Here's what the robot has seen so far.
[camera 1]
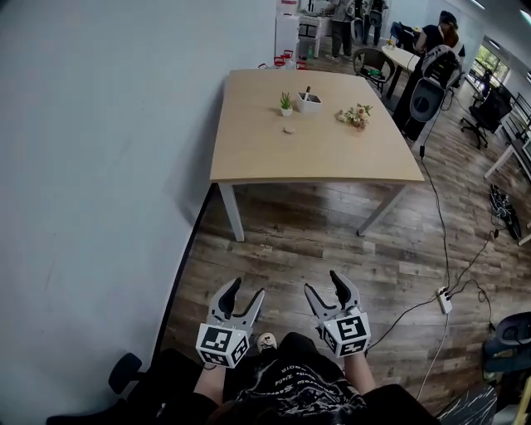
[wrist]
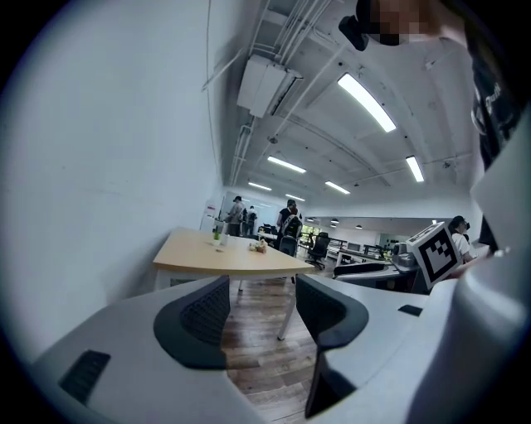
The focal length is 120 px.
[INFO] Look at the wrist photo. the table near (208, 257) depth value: 2.0 feet
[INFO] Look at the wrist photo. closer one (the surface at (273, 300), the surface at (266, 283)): the surface at (273, 300)
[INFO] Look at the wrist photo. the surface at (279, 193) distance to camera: 18.9 feet
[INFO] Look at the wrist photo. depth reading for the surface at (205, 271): 1.6 feet
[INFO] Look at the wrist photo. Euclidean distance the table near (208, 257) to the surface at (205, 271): 0.5 feet
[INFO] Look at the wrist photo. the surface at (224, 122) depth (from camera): 7.4 feet
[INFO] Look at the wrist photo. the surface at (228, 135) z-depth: 10.9 feet
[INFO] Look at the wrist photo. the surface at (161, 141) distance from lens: 2.0 feet
